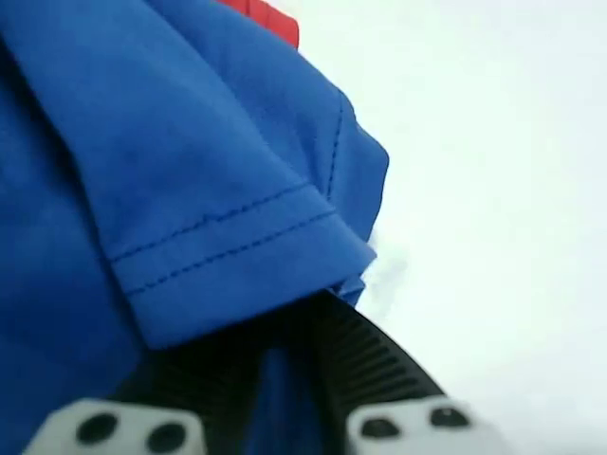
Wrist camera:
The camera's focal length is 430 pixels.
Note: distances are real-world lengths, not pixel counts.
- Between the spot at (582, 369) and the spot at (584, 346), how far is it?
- Around 1.0 centimetres.
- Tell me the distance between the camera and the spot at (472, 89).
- Around 17.7 centimetres.
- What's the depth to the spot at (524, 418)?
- Around 18.6 centimetres.
